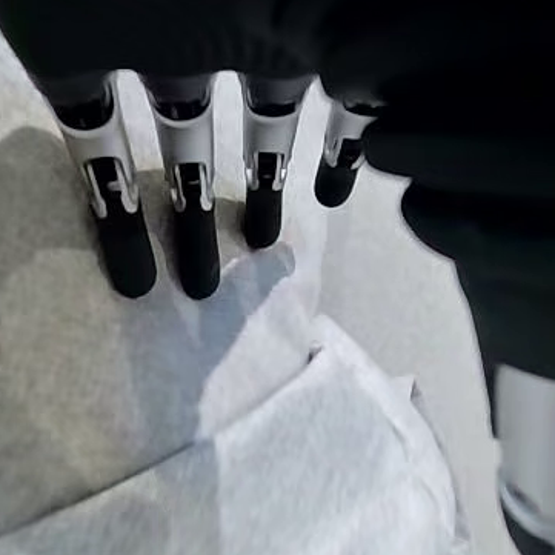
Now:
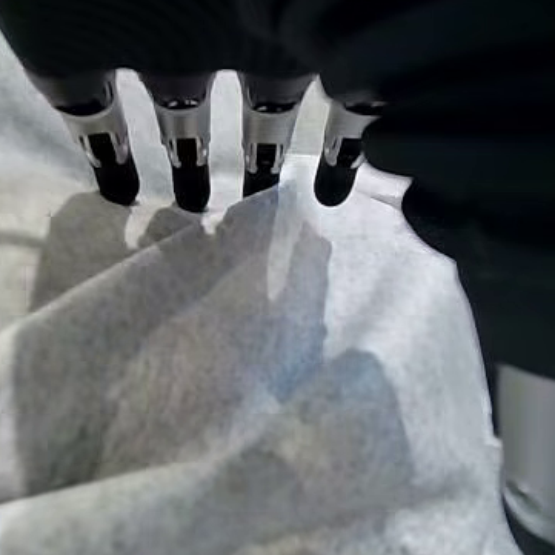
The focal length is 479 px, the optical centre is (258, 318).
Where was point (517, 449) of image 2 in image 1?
on the gripper
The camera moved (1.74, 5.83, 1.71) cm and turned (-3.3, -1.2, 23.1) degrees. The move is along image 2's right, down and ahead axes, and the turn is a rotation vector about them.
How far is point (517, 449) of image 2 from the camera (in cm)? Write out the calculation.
Same point in image 1: it moves with the camera, so can't triangulate
Depth ≈ 8.3 cm
